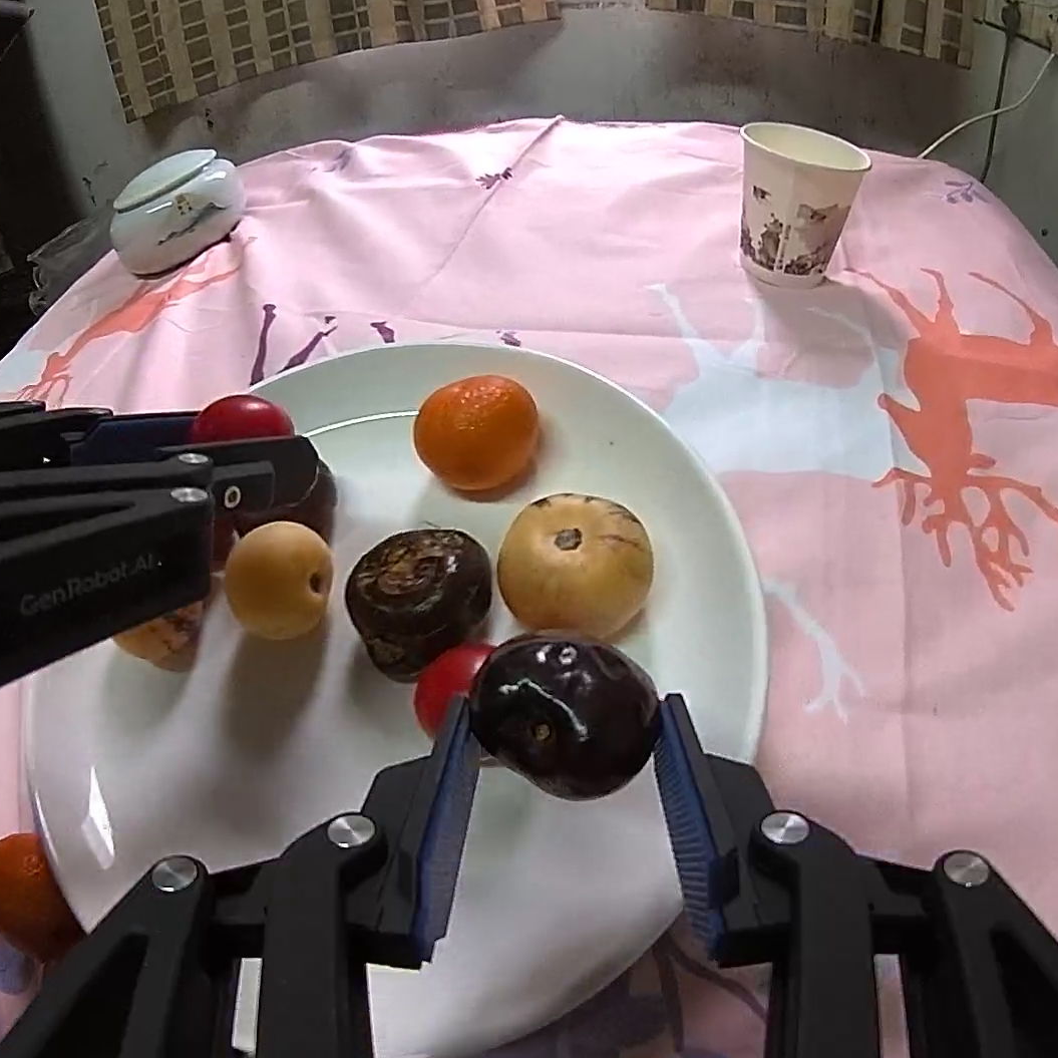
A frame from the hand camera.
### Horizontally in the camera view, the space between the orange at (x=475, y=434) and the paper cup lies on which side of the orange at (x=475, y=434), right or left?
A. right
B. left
A. right

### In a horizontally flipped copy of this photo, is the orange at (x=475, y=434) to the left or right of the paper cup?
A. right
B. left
A. right

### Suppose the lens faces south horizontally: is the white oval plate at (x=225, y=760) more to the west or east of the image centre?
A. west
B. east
B. east

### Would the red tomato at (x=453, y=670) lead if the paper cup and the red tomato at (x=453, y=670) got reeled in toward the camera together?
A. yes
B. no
A. yes

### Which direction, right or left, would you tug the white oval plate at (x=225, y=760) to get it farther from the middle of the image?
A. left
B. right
A. left

